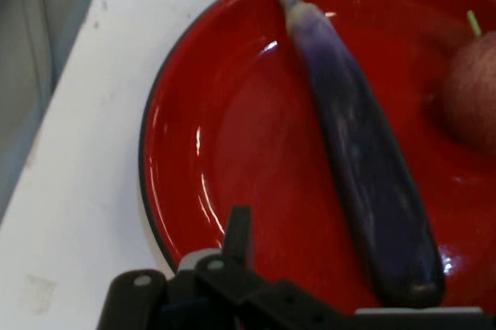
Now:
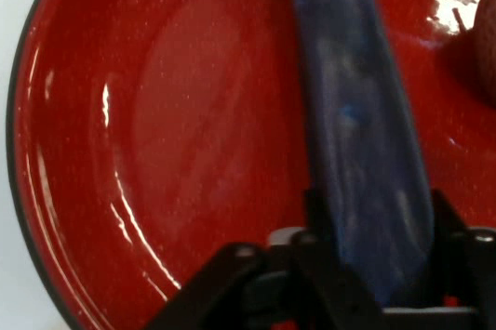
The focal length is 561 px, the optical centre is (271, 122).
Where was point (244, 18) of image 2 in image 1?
[287, 86]
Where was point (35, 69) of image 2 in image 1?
[157, 122]
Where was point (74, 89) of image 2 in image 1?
[178, 136]
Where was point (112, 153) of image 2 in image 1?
[202, 178]
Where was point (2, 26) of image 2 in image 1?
[126, 96]
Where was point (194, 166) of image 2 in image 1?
[255, 186]
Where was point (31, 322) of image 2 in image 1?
hidden
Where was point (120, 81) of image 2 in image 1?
[206, 130]
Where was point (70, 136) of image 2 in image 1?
[176, 166]
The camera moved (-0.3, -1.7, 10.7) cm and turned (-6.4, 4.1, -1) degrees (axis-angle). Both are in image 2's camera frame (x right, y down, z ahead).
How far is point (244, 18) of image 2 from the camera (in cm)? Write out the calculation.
Same point in image 1: (287, 86)
Lens distortion: small
Without the rotation = (287, 86) rotated by (6.4, -4.1, 1) degrees = (248, 22)
Disparity in x = 248 - 244 = 4 px, too small to triangulate
Depth by eye ~ 23.7 cm
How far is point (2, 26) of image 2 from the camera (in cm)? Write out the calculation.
Same point in image 1: (126, 96)
Lens distortion: small
Without the rotation = (126, 96) rotated by (6.4, -4.1, 1) degrees = (81, 28)
Disparity in x = 81 - 2 = 79 px
Pixels from centre = 81 - 271 = -190 px
Depth = (focal length * move right - pixels from centre * move ahead) / disparity = (561 * (-0.3) - (-190) * 10.7) / 79 = (-168.3 - (-2033)) / 79 = 1864.7 / 79 = 23.6 cm
